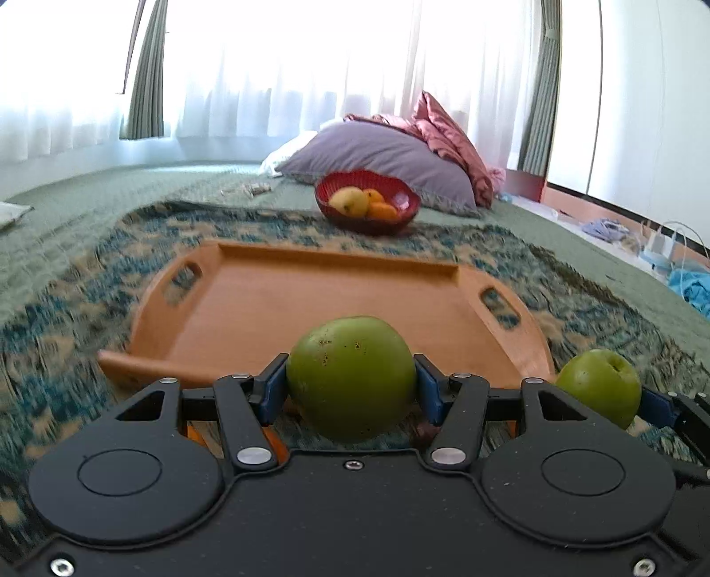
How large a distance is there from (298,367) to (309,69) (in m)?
1.757

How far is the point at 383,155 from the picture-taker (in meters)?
1.018

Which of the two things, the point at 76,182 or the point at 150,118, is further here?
the point at 150,118

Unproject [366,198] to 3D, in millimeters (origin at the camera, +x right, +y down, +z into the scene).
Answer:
(25, -158, 631)

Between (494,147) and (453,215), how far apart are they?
1.058 meters

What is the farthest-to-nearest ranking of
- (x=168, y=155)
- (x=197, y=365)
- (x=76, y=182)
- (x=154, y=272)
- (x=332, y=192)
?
1. (x=168, y=155)
2. (x=76, y=182)
3. (x=332, y=192)
4. (x=154, y=272)
5. (x=197, y=365)

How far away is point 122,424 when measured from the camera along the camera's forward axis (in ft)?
0.198

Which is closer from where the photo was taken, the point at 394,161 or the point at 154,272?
the point at 154,272

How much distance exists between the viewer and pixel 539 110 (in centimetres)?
153.2

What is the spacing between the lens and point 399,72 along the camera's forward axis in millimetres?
1480

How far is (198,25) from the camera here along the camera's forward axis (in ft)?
4.064

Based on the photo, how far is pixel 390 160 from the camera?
3.304 feet

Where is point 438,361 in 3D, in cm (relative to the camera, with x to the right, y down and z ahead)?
(7.3, 7.0, 27.2)

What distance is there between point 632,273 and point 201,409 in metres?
0.954

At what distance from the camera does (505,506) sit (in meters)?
0.043

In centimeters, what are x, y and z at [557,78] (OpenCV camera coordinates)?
(118.7, -117.0, 138.6)

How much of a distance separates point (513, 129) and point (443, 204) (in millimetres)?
1160

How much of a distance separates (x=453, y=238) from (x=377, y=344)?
568mm

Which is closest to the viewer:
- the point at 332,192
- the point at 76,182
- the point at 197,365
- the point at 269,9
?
the point at 197,365

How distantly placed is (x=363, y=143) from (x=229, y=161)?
0.904 m

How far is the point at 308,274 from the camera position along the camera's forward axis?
39.6cm

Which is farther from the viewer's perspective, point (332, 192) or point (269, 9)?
point (269, 9)

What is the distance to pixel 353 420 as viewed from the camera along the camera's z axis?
0.369 feet
